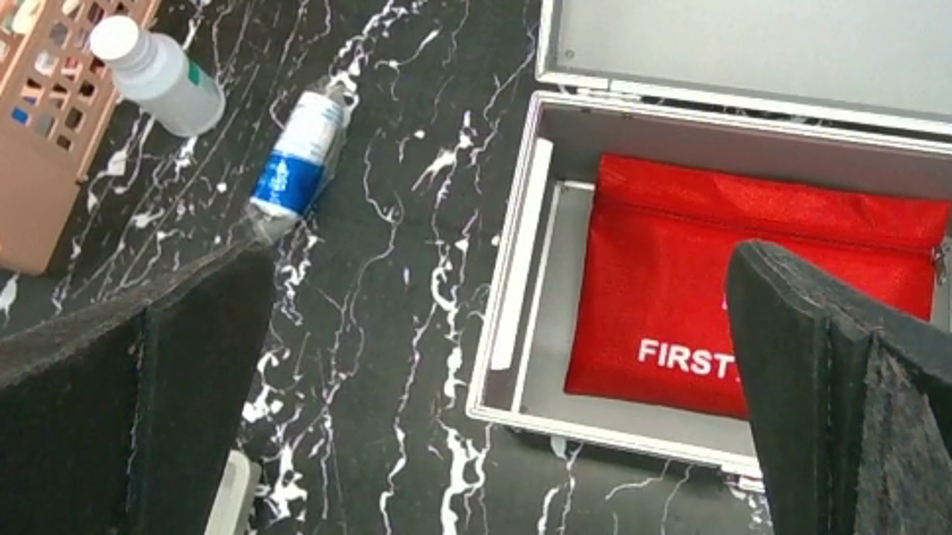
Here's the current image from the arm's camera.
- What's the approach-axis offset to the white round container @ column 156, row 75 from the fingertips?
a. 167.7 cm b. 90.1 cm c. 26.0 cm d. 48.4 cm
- c
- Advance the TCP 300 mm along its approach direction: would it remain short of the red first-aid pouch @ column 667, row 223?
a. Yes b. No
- b
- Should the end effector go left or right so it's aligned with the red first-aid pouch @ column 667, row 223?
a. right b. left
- a
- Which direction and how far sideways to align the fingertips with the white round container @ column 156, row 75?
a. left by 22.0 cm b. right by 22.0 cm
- a
